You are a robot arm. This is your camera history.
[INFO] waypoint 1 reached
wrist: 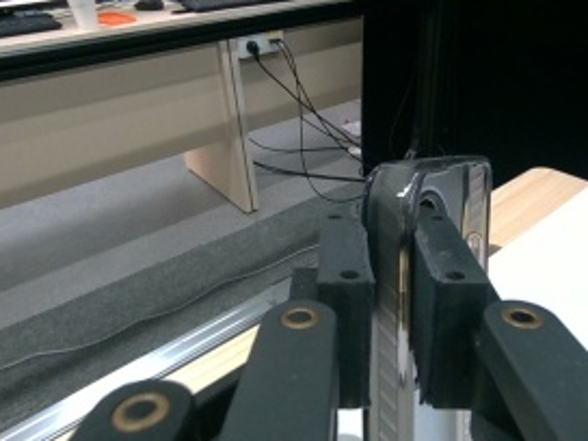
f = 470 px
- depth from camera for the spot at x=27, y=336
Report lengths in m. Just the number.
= 1.46
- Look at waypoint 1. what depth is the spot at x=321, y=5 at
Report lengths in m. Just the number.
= 1.21
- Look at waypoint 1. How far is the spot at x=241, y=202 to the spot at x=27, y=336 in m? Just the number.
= 0.83
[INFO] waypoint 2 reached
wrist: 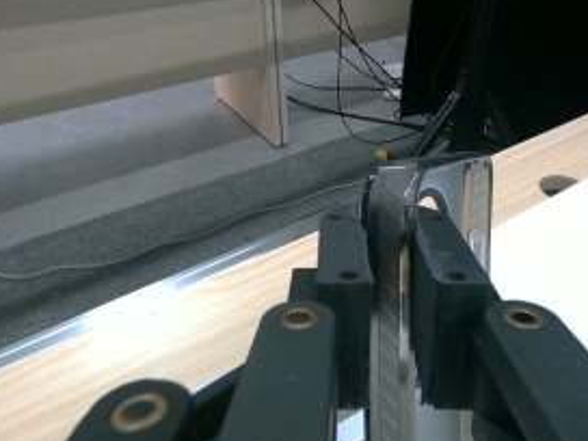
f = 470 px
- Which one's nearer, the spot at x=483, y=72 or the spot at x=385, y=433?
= spot at x=385, y=433
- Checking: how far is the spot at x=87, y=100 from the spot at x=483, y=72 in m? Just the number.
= 1.18
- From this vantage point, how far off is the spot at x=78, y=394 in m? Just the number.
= 0.30
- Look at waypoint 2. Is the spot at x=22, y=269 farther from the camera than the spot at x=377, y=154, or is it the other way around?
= spot at x=377, y=154
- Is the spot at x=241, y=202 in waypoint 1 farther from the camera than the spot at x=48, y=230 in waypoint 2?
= Yes.
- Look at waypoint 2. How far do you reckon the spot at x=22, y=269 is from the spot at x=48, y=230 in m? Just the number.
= 0.17
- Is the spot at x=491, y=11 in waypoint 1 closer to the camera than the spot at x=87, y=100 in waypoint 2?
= Yes.
